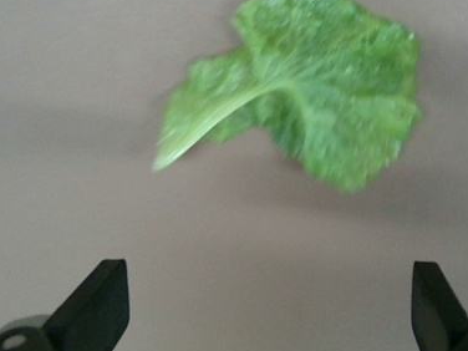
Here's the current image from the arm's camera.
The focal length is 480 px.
Operator: If I want the fingers aimed exactly at the leaf, how do I shift them without going forward (mm)?
Robot: 22 right / 69 up
Operator: Is the gripper going to be short of the leaf even after moving 80 millimeters in the direction it points? (yes/no)
Robot: yes
